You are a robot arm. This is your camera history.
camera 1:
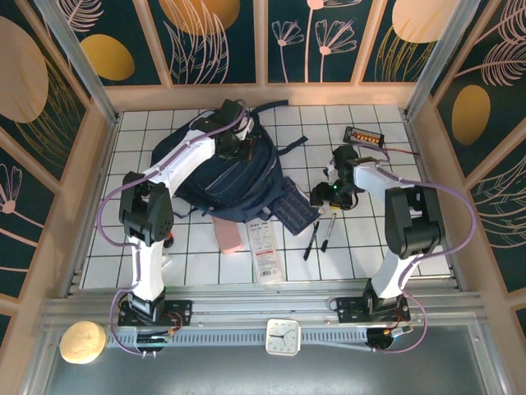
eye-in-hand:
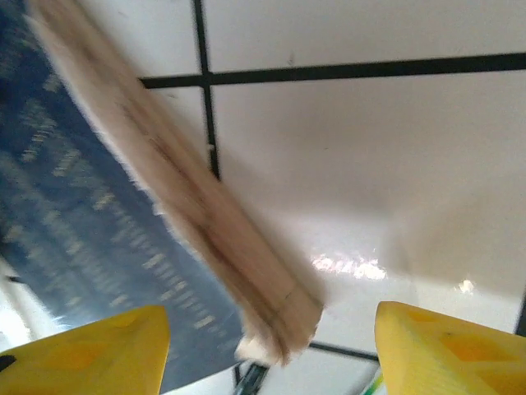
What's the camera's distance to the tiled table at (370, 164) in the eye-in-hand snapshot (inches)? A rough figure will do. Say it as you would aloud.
Four inches
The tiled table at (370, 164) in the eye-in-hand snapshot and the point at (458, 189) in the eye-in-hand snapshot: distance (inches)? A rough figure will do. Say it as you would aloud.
One inch
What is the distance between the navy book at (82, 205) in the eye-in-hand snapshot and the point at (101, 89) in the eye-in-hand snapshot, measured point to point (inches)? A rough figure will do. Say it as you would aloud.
Two inches
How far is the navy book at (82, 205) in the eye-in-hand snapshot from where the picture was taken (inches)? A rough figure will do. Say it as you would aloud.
Five inches
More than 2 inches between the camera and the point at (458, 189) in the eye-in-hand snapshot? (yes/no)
Yes
